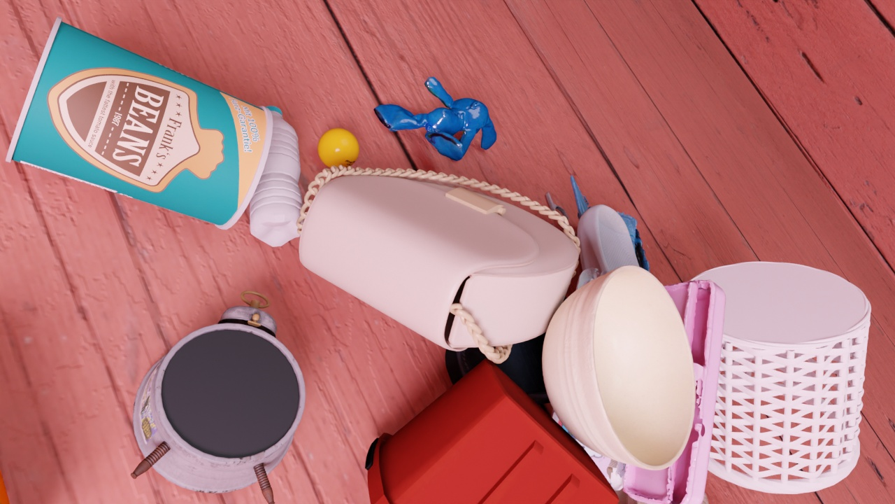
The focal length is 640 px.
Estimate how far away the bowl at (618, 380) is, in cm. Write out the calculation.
Edge pixels: (626, 266), (626, 464)
True size ≈ 15.5 cm
Apparent size = 464 - 266 = 198 px
Distance from the camera = focal length × true size / apparent size = 640 × 15.5 / 198 = 50.1 cm
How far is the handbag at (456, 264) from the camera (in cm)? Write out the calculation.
Edge pixels: (307, 186), (560, 304)
True size ≈ 23.8 cm
Apparent size = √((560 - 307)² + (304 - 186)²) = 279 px
Distance from the camera = focal length × true size / apparent size = 640 × 23.8 / 279 = 54.6 cm
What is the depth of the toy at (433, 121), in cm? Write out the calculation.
Edge pixels: (374, 109), (496, 138)
True size ≈ 15.0 cm
Apparent size = √((496 - 374)² + (138 - 109)²) = 125 px
Distance from the camera = focal length × true size / apparent size = 640 × 15.0 / 125 = 76.8 cm
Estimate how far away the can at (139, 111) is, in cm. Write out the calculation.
Edge pixels: (28, 90), (262, 171)
True size ≈ 17.6 cm
Apparent size = √((262 - 28)² + (171 - 90)²) = 248 px
Distance from the camera = focal length × true size / apparent size = 640 × 17.6 / 248 = 45.4 cm
